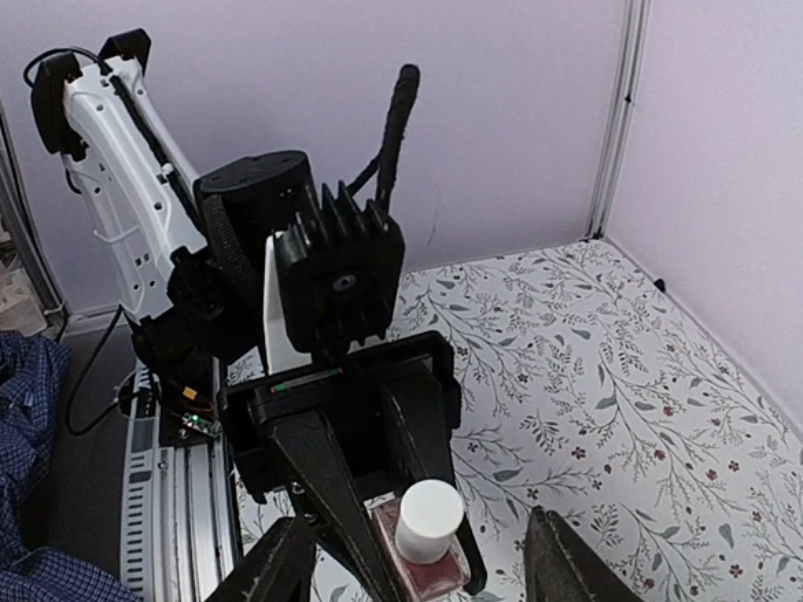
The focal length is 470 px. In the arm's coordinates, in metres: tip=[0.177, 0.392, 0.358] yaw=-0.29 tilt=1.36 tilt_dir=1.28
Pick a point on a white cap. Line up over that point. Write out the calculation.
White cap: pixel (430, 509)
Going straight down, the gripper lands at: (414, 586)
Error right in the image ≈ 0.003 m
Error up in the image ≈ 0.009 m
Image right, in the arm's axes = (cos(yaw), sin(yaw)) = (cos(-0.29), sin(-0.29)) = (0.958, -0.286)
Image up, in the arm's axes = (-sin(yaw), cos(yaw)) = (0.286, 0.958)
Move = error right * image right + error up * image up = 0.003 * (0.958, -0.286) + 0.009 * (0.286, 0.958) = (0.005, 0.008) m
New position = tip + move = (0.177, 0.392) + (0.005, 0.008) = (0.182, 0.400) m
Length of the move = sqrt(0.005^2 + 0.008^2) = 0.009 m
Lined up before the move (within 0.02 m)? 0.009 < 0.02, so yes
